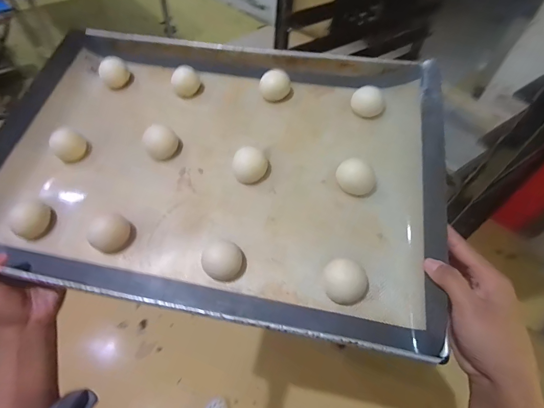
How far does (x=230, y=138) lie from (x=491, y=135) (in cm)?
44.7

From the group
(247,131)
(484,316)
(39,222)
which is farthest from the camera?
(247,131)

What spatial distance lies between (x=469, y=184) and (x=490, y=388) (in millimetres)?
394

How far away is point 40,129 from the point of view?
15.41 inches

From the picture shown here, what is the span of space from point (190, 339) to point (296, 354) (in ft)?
1.55

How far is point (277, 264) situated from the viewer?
0.34 metres

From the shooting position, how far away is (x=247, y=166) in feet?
1.25

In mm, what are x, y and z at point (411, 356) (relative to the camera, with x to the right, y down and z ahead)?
(119, 131, 278)

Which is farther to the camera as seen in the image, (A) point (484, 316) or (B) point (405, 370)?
(B) point (405, 370)

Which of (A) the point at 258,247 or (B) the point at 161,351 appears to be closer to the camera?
(A) the point at 258,247

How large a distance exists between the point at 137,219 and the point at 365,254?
0.26m

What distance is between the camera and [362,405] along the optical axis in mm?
1278

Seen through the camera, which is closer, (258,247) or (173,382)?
(258,247)

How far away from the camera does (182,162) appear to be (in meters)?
0.40

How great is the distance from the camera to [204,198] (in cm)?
38.0

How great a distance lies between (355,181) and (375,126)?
0.10 m

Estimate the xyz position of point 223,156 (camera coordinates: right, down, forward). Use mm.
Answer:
(-65, -63, 409)

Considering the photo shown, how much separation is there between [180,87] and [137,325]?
51.13 inches

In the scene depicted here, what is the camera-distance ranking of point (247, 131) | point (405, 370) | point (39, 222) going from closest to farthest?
point (39, 222) → point (247, 131) → point (405, 370)

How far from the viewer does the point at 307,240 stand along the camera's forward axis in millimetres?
355

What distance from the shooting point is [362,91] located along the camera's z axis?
1.405ft

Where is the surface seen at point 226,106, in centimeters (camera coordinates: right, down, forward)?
(-6.6, -14.0, 44.5)

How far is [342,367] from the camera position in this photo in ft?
4.36
